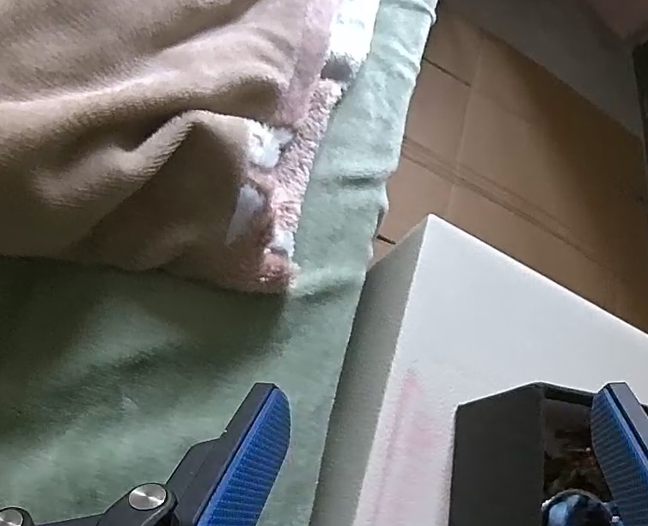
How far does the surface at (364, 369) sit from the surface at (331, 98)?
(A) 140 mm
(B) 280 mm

(A) 140 mm

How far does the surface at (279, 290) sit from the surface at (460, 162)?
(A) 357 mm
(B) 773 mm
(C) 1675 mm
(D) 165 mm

(B) 773 mm

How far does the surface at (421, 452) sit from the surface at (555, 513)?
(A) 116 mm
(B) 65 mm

(B) 65 mm

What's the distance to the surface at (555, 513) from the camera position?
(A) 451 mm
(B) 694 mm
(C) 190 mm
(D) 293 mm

(C) 190 mm

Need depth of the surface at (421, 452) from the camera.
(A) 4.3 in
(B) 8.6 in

(B) 8.6 in

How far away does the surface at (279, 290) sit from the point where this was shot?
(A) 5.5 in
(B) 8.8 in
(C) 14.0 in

(B) 8.8 in

